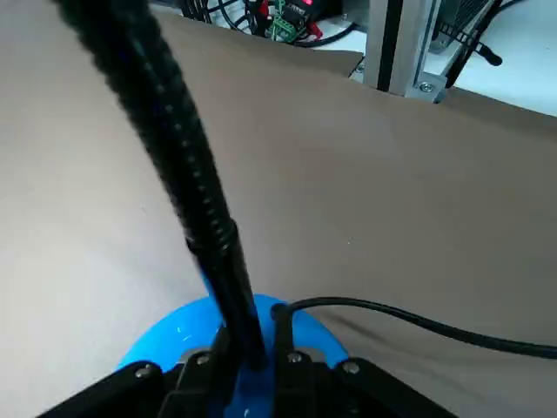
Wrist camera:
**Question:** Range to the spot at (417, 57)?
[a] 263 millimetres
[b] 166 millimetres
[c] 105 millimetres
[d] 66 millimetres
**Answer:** a

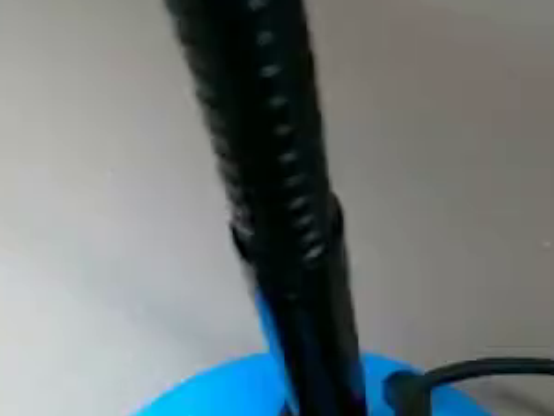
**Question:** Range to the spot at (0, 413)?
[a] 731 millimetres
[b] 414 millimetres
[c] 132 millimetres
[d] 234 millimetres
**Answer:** d

